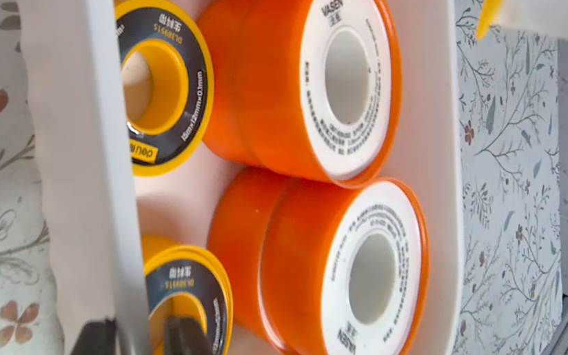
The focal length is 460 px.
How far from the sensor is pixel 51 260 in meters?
0.136

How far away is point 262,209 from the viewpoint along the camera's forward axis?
178 millimetres

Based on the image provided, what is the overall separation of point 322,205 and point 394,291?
0.050 m

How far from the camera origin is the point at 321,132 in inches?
6.15

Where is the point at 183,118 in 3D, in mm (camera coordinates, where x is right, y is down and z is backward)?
(-31, -17, -142)

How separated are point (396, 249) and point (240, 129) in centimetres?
7.6

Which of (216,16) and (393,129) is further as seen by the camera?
(393,129)

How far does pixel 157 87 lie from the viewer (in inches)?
5.60

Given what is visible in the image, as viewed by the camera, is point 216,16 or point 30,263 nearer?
point 30,263

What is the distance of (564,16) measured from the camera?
0.105 meters

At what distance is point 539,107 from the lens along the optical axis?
22.98 inches

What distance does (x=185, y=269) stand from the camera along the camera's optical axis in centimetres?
14.9

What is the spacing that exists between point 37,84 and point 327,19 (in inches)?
3.60

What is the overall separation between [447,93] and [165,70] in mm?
113

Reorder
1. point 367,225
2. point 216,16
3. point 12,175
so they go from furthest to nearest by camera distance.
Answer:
point 367,225 > point 216,16 > point 12,175

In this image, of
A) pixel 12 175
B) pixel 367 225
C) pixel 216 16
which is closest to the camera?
pixel 12 175

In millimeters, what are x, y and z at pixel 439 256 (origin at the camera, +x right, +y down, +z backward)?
(58, 27, -219)

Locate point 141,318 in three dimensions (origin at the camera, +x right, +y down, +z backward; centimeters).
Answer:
(-2.4, 2.2, -8.0)

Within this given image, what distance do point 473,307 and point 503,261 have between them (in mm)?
77

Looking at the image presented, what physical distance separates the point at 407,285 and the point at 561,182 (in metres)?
0.604

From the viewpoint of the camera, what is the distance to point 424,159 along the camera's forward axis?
209mm

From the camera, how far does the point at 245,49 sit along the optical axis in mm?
154

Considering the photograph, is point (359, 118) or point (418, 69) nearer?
point (359, 118)
